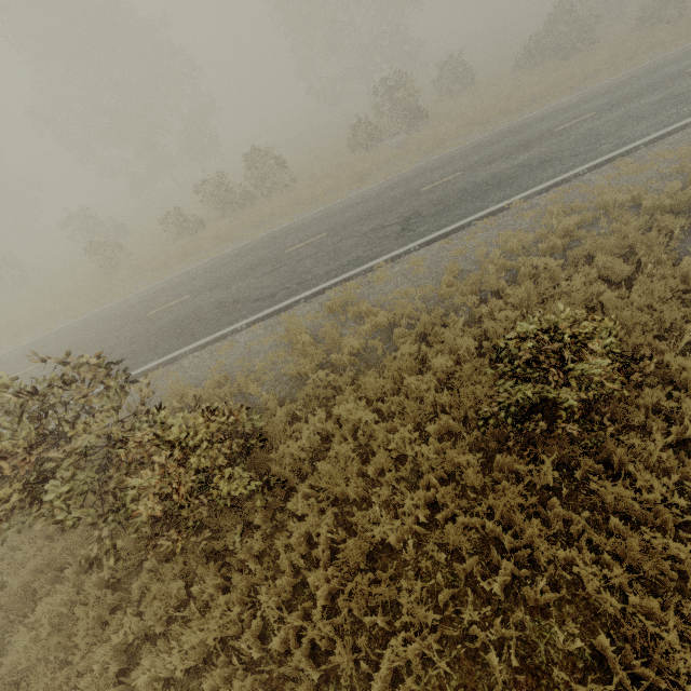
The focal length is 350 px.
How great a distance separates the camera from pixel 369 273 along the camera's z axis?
10.5 m

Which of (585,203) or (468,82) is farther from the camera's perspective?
(468,82)

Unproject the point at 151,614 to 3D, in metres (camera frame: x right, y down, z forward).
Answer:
(-2.84, 3.95, 5.07)

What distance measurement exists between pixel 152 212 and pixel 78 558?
3266 cm

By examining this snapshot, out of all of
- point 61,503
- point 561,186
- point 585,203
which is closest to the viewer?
point 61,503

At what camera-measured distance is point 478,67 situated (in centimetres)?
3173

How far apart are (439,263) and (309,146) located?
2613 cm

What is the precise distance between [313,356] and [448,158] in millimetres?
12824

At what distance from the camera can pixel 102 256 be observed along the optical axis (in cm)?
1998

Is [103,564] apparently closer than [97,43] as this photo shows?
Yes

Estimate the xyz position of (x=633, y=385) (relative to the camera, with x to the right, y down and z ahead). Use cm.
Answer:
(416, 59, 500)

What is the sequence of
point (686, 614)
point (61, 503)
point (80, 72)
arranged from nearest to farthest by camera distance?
point (686, 614)
point (61, 503)
point (80, 72)

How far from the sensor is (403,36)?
99.1ft

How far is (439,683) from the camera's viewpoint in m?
3.78

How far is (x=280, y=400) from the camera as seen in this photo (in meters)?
7.76

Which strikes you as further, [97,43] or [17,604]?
[97,43]

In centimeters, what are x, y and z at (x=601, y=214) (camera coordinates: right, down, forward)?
(629, -322, 848)

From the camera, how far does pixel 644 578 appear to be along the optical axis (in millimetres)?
3873

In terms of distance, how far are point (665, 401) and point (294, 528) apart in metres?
5.85

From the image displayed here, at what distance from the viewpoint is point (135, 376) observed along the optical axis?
10.4m

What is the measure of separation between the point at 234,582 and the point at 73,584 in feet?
10.8

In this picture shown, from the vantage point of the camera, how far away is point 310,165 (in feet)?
79.0
